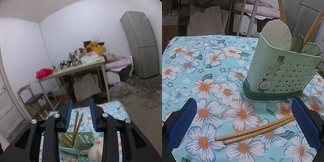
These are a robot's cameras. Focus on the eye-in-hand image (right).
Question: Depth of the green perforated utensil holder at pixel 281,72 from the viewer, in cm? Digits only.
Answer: 24.0

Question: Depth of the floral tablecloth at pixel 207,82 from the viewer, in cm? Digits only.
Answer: 28.7

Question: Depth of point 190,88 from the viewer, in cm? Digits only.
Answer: 26.7

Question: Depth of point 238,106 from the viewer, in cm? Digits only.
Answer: 25.2

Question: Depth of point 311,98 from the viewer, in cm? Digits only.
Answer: 32.3

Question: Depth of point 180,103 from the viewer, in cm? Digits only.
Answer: 22.7

